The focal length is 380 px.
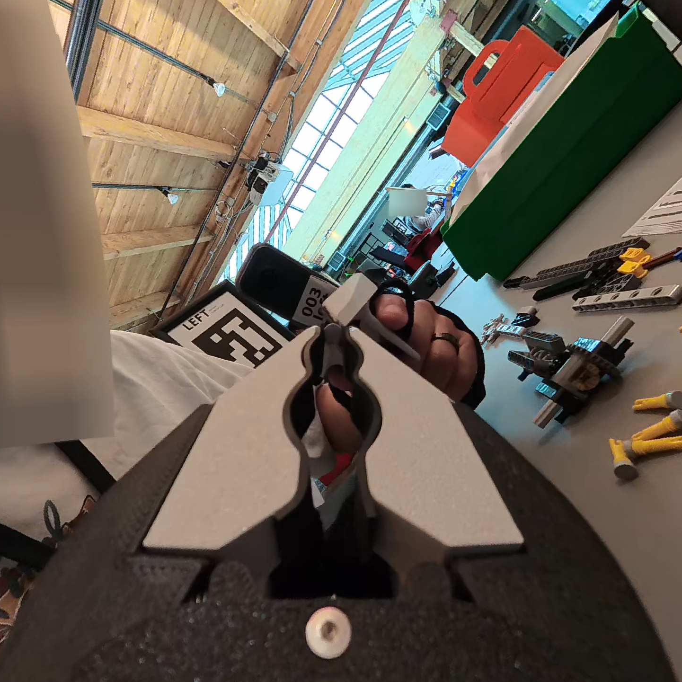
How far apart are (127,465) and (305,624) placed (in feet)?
0.998

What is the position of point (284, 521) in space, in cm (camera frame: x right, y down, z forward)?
(-1.0, 3.3, 6.6)

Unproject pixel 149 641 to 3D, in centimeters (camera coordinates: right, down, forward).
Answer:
(-2.5, 3.9, 4.5)

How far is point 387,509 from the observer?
0.067 meters

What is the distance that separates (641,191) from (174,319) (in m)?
0.782

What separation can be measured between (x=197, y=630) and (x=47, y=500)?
0.890ft

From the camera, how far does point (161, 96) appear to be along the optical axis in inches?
145.93

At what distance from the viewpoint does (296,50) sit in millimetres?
4683

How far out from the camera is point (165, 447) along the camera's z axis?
8.1cm

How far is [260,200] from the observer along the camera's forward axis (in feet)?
16.128

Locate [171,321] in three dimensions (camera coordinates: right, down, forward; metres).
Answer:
(-0.363, -0.036, 0.811)

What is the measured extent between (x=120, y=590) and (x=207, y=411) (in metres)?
0.043

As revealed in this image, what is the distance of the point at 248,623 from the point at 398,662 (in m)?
0.020

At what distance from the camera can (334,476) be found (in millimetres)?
555

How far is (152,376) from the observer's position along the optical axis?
371 mm

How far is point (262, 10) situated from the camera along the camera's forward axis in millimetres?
4094

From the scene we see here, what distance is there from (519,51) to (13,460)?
1.550 m

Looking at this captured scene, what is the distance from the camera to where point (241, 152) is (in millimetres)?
4853
